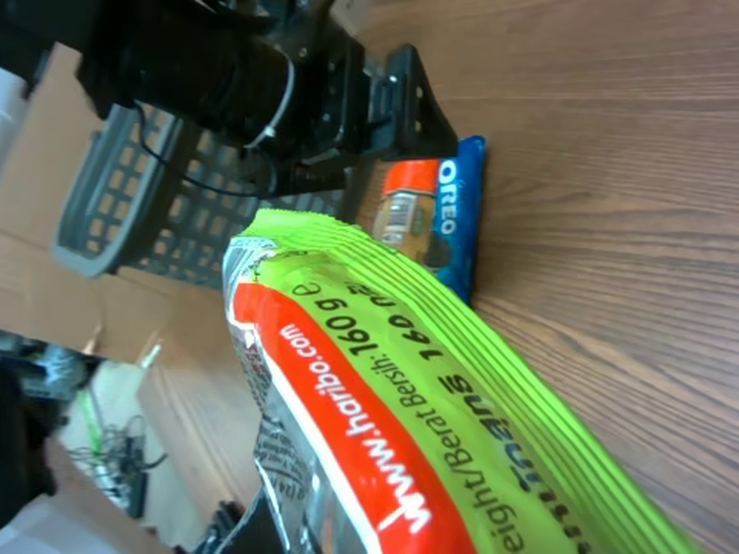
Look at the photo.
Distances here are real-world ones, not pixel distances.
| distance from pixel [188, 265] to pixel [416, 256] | 0.235 metres |
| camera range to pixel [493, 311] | 0.479 metres |
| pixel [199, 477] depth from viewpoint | 0.700 metres |
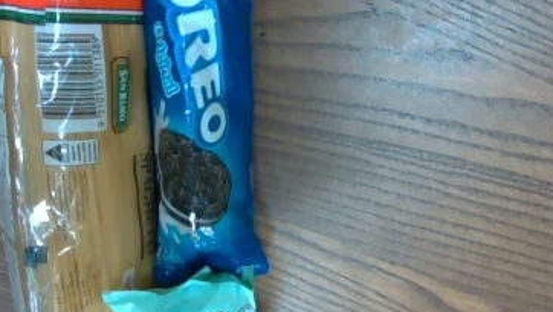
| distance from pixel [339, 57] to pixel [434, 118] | 0.058 metres |
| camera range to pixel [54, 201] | 0.219 metres |
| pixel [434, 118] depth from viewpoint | 0.251 metres |
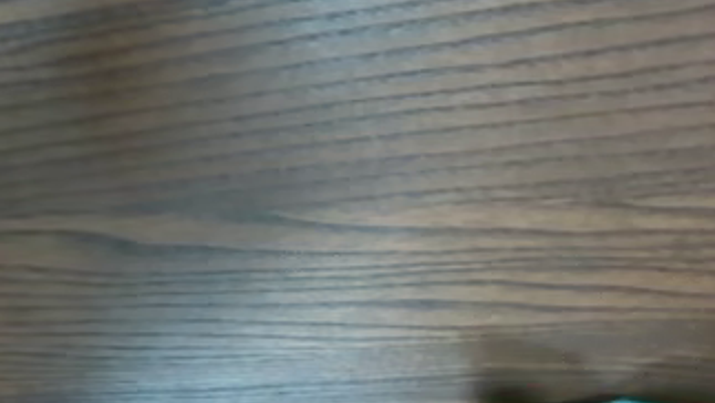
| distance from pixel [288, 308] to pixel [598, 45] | 0.151 metres |
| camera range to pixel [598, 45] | 0.272 metres |
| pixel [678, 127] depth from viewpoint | 0.288 metres |
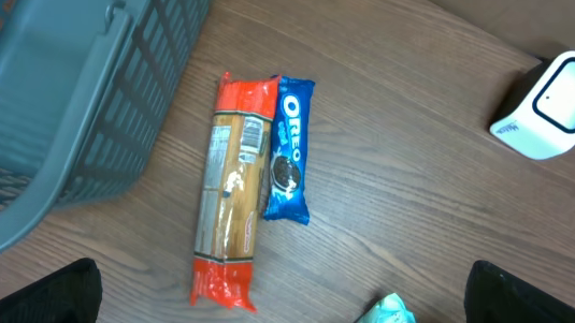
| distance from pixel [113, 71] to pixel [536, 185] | 0.569 metres |
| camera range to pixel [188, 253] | 0.453 metres |
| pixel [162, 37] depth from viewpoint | 0.316 metres |
